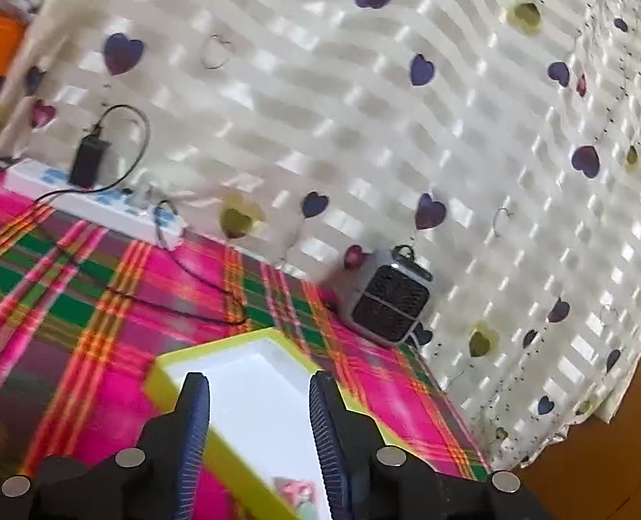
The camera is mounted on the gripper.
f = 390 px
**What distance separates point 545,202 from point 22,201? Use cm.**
Somewhere around 84.1 cm.

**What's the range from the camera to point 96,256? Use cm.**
Looks like 36.7 cm.

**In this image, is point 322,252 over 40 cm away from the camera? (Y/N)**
Y.

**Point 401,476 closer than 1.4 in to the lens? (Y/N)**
N.

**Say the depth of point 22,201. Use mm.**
Its depth is about 370 mm.

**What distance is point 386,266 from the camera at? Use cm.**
It's roughly 54.7 cm from the lens.

